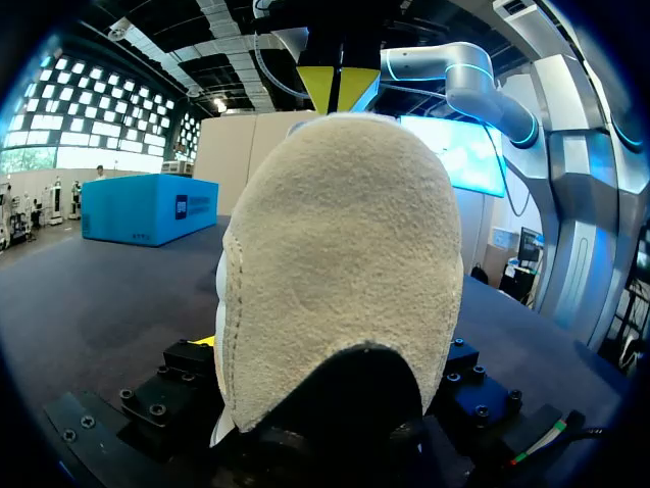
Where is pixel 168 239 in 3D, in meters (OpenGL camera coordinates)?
(-0.324, 0.012, -0.363)

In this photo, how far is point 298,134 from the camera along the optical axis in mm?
50

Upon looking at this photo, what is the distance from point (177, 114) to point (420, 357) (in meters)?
7.043

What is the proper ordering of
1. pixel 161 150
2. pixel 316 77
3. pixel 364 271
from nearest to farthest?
pixel 364 271 < pixel 316 77 < pixel 161 150

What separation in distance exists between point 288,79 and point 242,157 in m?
3.274

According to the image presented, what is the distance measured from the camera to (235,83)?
394.4 centimetres

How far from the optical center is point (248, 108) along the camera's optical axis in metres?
4.877

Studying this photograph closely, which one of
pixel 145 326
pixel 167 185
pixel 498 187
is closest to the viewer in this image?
pixel 145 326

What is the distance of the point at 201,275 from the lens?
0.806 feet

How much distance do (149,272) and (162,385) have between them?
0.831ft

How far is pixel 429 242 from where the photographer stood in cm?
4.9

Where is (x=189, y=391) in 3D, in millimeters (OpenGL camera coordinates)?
(-41, -44, -44)

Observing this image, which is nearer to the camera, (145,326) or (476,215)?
(145,326)

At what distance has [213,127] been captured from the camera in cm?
215.6

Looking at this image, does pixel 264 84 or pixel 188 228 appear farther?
pixel 264 84

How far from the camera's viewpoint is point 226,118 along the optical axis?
84.27 inches

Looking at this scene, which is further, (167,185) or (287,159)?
(167,185)

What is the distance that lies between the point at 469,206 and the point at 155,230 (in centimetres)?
274.9

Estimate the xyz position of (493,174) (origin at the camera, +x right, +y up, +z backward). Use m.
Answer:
(1.422, 0.600, -1.343)

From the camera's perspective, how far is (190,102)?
4.366 meters

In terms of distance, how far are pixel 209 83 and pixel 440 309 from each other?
630.7 cm

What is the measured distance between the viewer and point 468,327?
0.184 meters

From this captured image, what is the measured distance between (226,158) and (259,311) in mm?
2702
